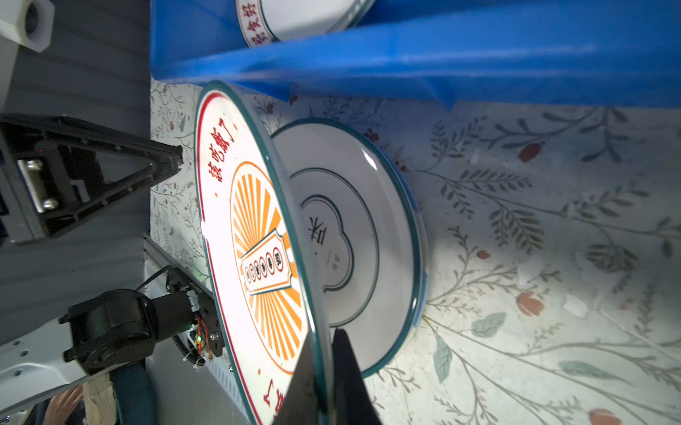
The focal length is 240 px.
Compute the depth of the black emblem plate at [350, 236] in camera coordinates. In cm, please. 19.3
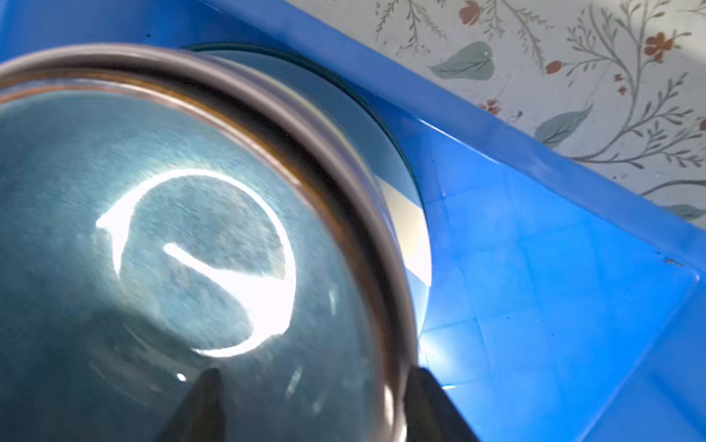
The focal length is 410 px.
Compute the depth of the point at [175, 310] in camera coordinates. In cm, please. 16.3
